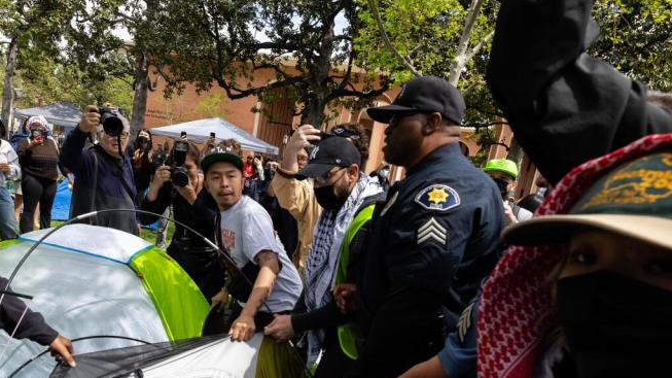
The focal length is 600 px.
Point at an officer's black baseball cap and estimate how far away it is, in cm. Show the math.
Location: (424, 101)
Edge pixels: (366, 110), (461, 96)
Apparent span = √((461 − 366)² + (110 − 96)²) = 96 px
Physical span ≈ 24.6 cm
Distance from the camera = focal length × physical span / apparent span = 600 × 24.6 / 96 = 153.8 cm
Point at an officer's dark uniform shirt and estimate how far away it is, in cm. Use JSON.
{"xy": [424, 264], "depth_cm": 133.0}
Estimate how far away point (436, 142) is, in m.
1.54
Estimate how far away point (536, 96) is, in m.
0.90
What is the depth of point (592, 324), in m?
0.76
